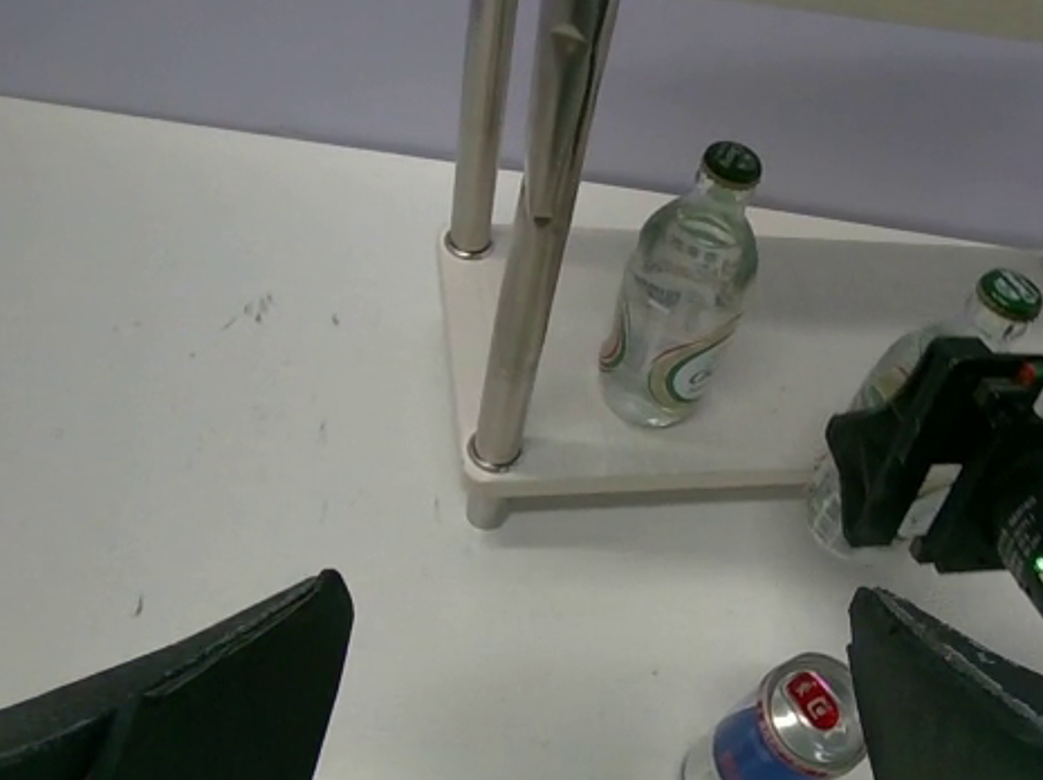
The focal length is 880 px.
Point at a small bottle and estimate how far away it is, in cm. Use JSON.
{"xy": [691, 267], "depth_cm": 41.8}
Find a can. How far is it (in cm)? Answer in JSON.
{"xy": [792, 738], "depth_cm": 36.0}
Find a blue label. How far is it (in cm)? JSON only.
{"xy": [757, 774], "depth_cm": 38.1}
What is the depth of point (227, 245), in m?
0.594
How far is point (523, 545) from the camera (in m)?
0.526
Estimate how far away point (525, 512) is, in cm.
53.9
